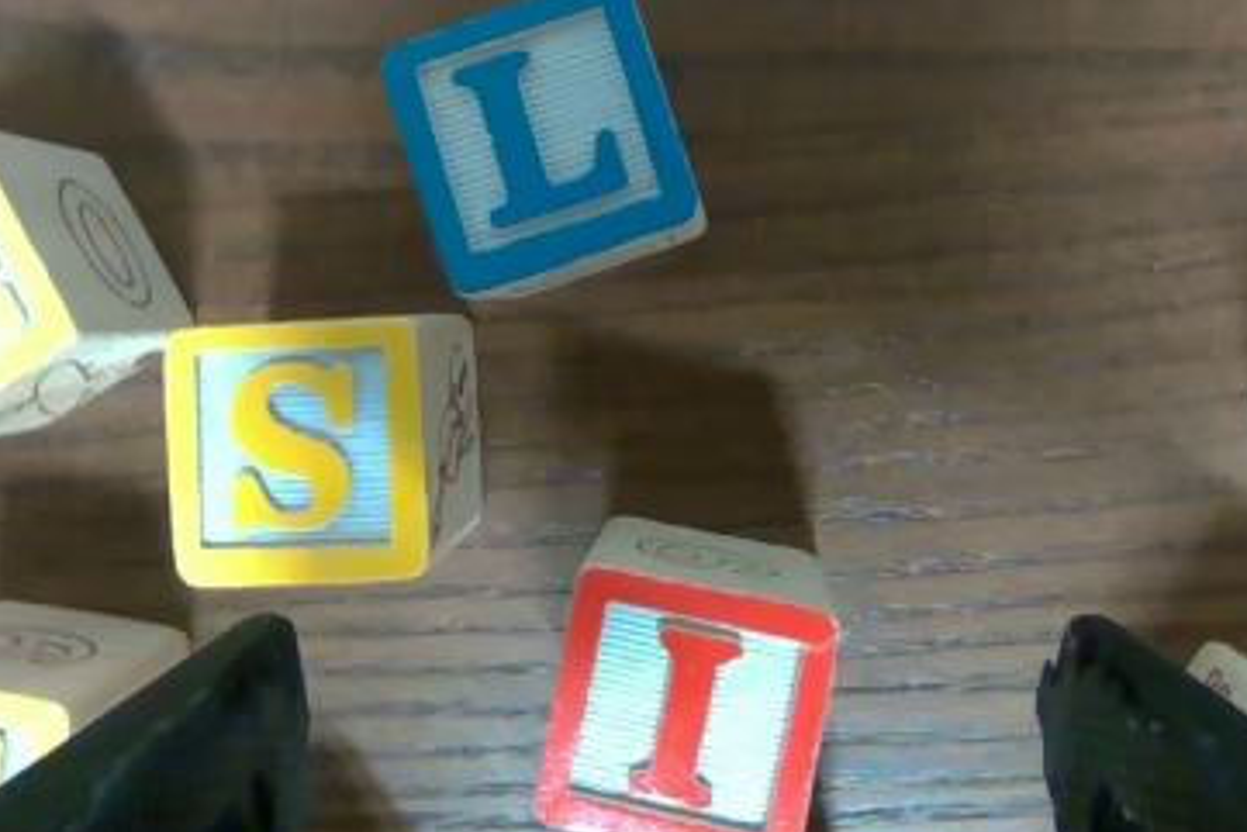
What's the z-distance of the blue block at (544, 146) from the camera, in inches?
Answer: About 5.0in
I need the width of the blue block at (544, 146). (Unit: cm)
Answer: About 3.0cm
